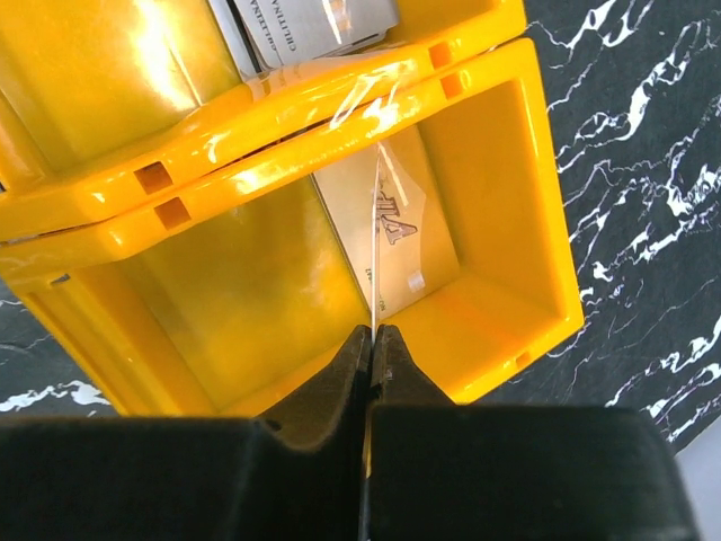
Operator: Along the viewing direction, how far away is the spot at <100, 450>?
Robot: 33 mm
Operator: i need the depth for the spot at <284, 32>
Robot: 185 mm
Operator: which one closer to camera, the spot at <91, 193> or the spot at <557, 479>?
Robot: the spot at <557, 479>
Operator: Can you tell how far the spot at <639, 212> is from the camera?
Robot: 309 mm
Operator: depth check: the spot at <123, 112> beyond the spot at <444, 336>? Return a boolean.
Robot: false
Operator: What's the spatial distance between the spot at <100, 450> and the spot at <557, 479>?
Robot: 29 mm
Operator: Now find how far the spot at <639, 212> is from the spot at <284, 32>.
Robot: 251 mm
Operator: What is the direct line distance between the spot at <444, 336> and the spot at <123, 112>?
Robot: 156 mm
